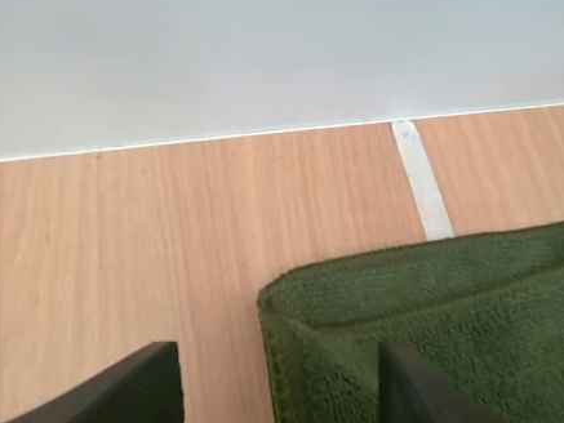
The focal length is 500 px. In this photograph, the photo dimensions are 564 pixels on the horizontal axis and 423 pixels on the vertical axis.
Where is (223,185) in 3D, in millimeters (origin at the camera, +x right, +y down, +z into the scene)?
(-22, -10, 202)

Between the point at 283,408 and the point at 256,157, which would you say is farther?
the point at 256,157

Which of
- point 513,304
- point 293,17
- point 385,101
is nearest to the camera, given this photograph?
point 293,17

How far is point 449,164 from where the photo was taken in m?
0.21

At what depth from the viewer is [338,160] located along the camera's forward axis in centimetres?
20.9

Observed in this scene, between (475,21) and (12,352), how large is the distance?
19.2 cm

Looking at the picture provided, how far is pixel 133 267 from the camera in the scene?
186 millimetres

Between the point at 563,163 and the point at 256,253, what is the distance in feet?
0.47

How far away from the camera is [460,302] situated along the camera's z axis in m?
0.18

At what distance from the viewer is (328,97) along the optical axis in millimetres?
199

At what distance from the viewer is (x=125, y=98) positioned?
0.18 metres

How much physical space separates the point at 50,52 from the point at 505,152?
0.583 feet

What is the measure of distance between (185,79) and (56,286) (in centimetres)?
8.5

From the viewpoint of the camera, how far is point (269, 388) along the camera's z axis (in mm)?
169

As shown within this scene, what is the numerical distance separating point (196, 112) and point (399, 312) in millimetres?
106

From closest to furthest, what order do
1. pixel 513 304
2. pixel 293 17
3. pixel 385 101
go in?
pixel 293 17, pixel 513 304, pixel 385 101

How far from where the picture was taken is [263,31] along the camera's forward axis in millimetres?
160

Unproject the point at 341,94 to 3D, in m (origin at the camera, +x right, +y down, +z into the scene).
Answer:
(0.024, -0.046, 0.198)

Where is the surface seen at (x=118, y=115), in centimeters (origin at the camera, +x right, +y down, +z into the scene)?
(-5.9, -3.5, 18.9)

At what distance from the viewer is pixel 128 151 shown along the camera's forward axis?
0.676ft

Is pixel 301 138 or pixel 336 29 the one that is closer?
pixel 336 29

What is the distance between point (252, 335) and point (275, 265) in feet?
0.09

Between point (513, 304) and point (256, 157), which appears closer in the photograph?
point (513, 304)
